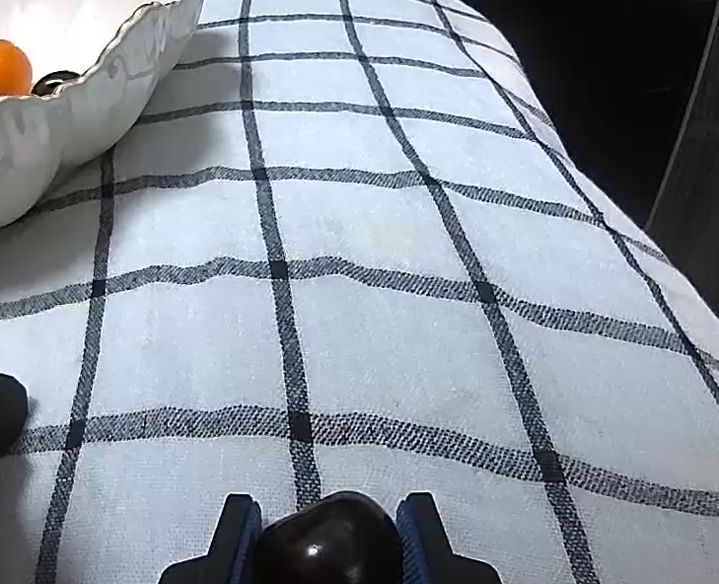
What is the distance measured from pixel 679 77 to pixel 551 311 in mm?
318

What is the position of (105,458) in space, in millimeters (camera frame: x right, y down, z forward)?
(-64, 41, 139)

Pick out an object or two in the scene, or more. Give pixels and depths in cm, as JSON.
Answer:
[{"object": "cloth", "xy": [367, 259], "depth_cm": 18.0}, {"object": "dark cherry", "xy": [329, 562], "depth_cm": 10.2}]

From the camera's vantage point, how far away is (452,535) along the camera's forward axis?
12.2 centimetres

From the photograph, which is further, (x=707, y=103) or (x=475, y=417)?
(x=707, y=103)

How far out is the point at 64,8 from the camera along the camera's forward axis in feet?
0.995

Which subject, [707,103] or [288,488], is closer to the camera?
[288,488]

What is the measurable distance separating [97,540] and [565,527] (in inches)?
4.18

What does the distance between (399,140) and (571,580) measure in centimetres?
16.5

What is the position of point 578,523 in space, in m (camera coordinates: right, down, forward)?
(0.048, 0.049, 0.119)

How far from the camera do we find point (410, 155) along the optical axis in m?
0.216

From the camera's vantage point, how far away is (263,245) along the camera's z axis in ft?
0.617

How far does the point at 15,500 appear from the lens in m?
0.130

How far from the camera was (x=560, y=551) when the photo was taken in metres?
0.115

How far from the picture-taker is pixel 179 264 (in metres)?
0.185

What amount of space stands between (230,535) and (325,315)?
0.252 feet

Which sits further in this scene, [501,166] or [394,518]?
[501,166]

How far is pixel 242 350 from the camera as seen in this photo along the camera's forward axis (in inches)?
6.30
